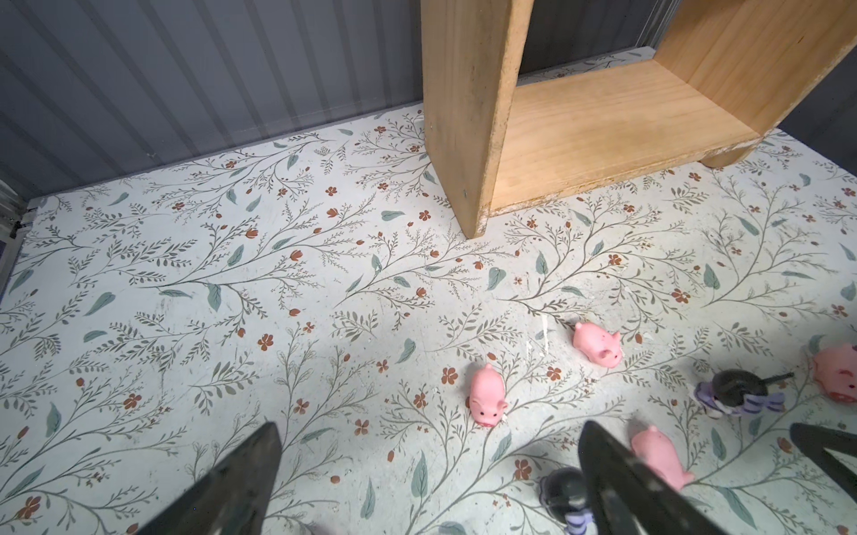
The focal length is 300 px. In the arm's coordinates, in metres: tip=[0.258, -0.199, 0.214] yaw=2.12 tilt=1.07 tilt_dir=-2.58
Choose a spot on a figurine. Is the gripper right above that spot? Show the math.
Figurine: at (489, 404)
Spot straight below the gripper: (432, 472)
Error right in the picture ≈ 0.052 m
Error up in the picture ≈ 0.046 m
Picture right, in the arm's axes = (cos(yaw), sin(yaw)) = (cos(2.12), sin(2.12)) = (-0.522, 0.853)
Picture up, in the arm's axes = (-sin(yaw), cos(yaw)) = (-0.853, -0.522)
Move = error right · picture right + error up · picture up = 0.052 · (-0.522, 0.853) + 0.046 · (-0.853, -0.522) = (-0.066, 0.020) m
Target = tip + move = (0.258, -0.199) + (-0.066, 0.020) = (0.192, -0.179) m
Length of the move = √((-0.066)² + 0.020²) = 0.069 m
Lined up (within 0.02 m)? 0.069 ≥ 0.02, so no
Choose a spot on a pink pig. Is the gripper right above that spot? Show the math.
Pink pig: at (599, 344)
Spot straight below the gripper: (432, 472)
Error right in the picture ≈ 0.164 m
Error up in the picture ≈ 0.094 m
Picture right, in the arm's axes = (cos(yaw), sin(yaw)) = (cos(2.12), sin(2.12)) = (-0.522, 0.853)
Picture up, in the arm's axes = (-sin(yaw), cos(yaw)) = (-0.853, -0.522)
Move = error right · picture right + error up · picture up = 0.164 · (-0.522, 0.853) + 0.094 · (-0.853, -0.522) = (-0.166, 0.091) m
Target = tip + move = (0.258, -0.199) + (-0.166, 0.091) = (0.092, -0.108) m
Length of the move = √((-0.166)² + 0.091²) = 0.189 m
Lined up (within 0.02 m)? 0.189 ≥ 0.02, so no
